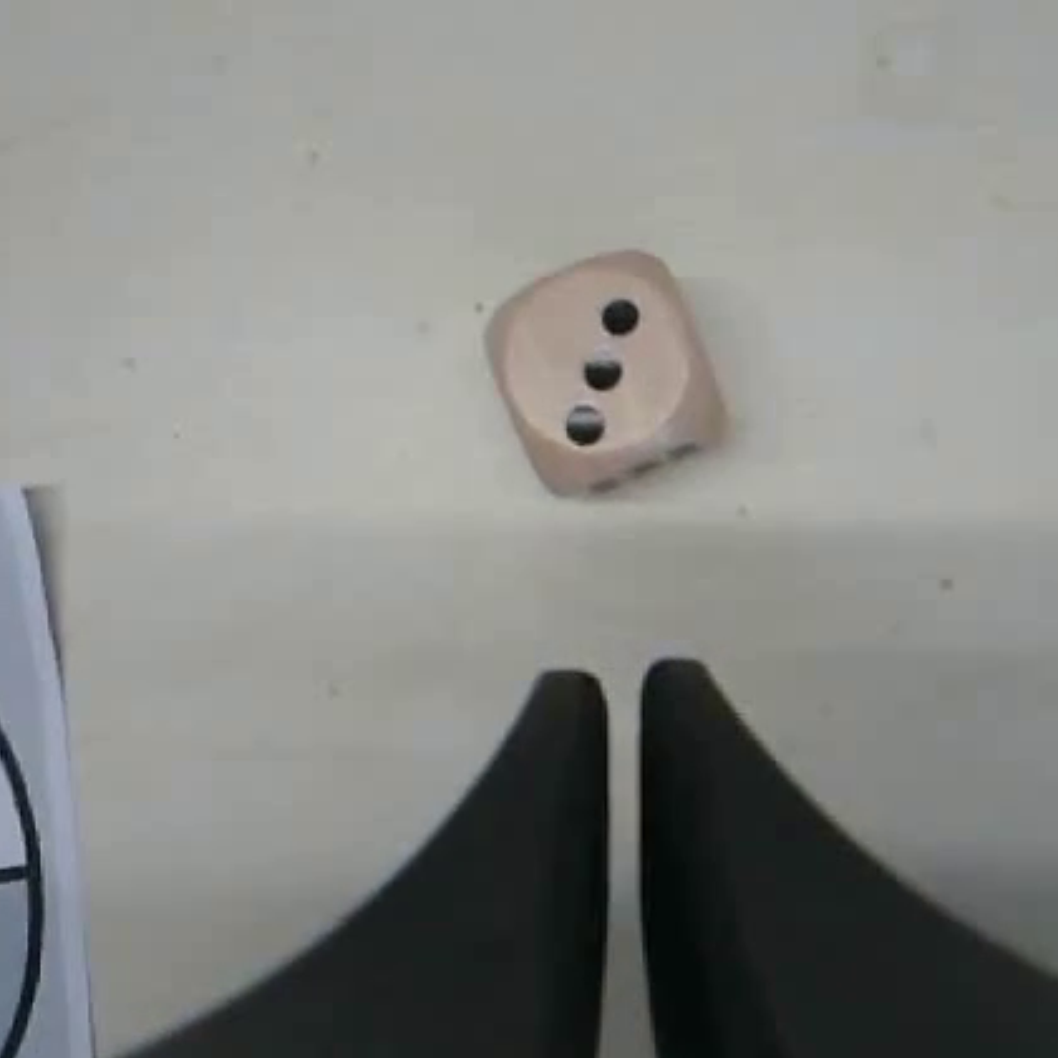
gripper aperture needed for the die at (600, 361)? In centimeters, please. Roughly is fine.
About 3 cm.
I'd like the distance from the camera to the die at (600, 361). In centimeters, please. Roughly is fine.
About 17 cm.
